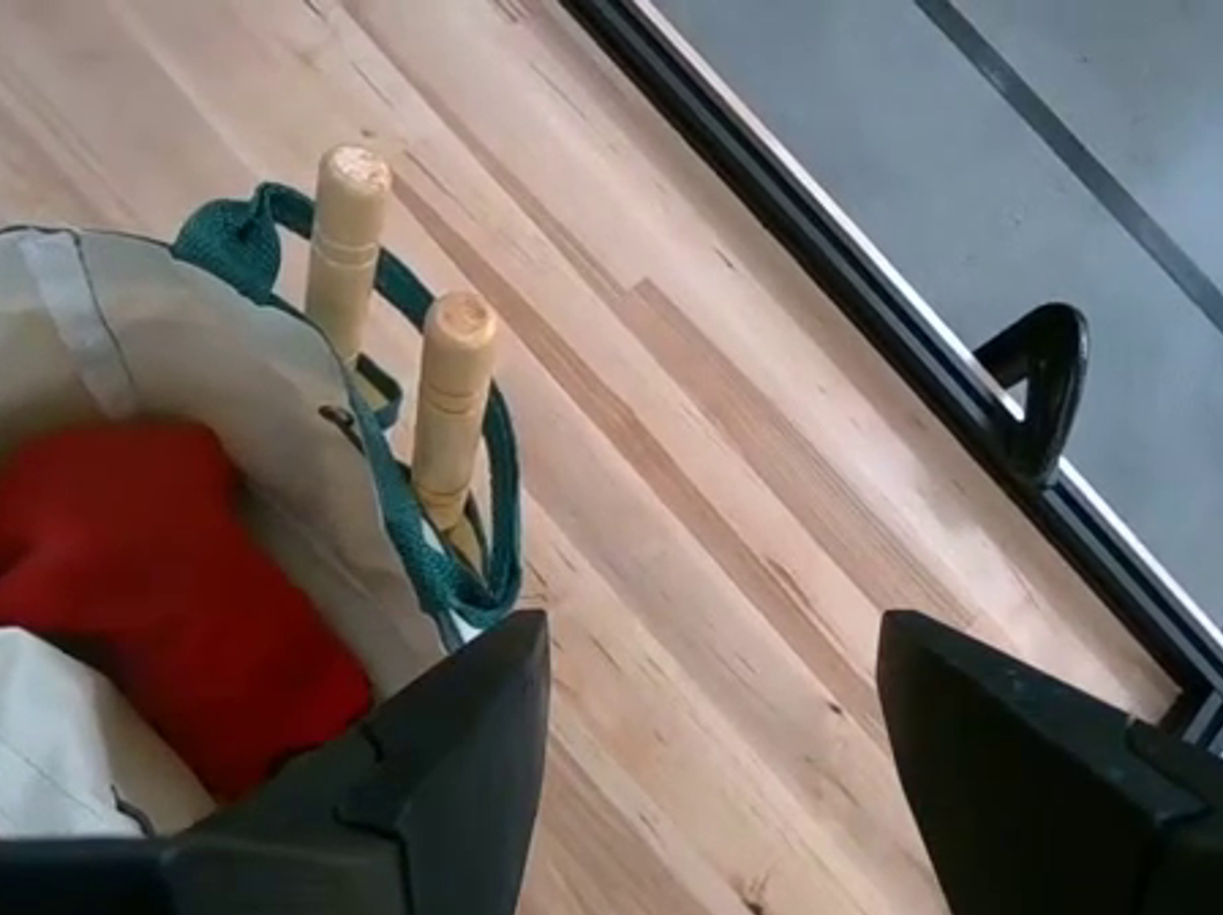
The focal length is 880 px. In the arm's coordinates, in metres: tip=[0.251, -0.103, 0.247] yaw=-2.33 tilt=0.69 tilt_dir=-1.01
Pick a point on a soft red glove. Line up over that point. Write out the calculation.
Soft red glove: at (118, 562)
Where the gripper would land: (544, 729)
Offset right in the picture ~ -0.135 m
Offset up in the picture ~ 0.042 m
Picture right, in the arm's axes = (cos(yaw), sin(yaw)) = (cos(-2.33), sin(-2.33)) = (-0.688, -0.725)
Picture up, in the arm's axes = (-sin(yaw), cos(yaw)) = (0.725, -0.688)
Move = offset right * picture right + offset up * picture up = -0.135 * (-0.688, -0.725) + 0.042 * (0.725, -0.688) = (0.123, 0.069) m
Goal = tip + move = (0.251, -0.103) + (0.123, 0.069) = (0.374, -0.034) m
Distance to move = sqrt(0.123**2 + 0.069**2) = 0.141 m
Already lined up (within 0.02 m)? 0.141 >= 0.02, so no
